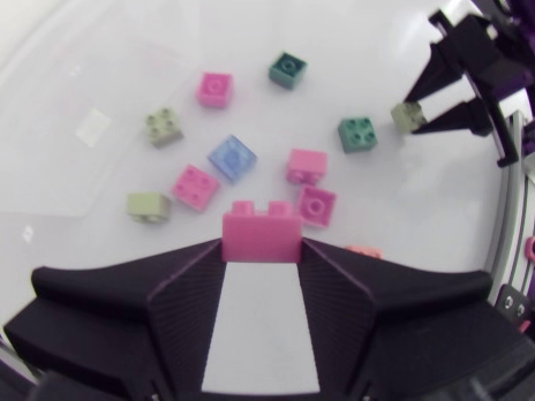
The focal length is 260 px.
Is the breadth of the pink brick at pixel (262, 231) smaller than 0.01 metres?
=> No
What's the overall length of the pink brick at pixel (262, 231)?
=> 0.031 metres
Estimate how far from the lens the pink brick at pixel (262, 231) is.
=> 0.098 metres
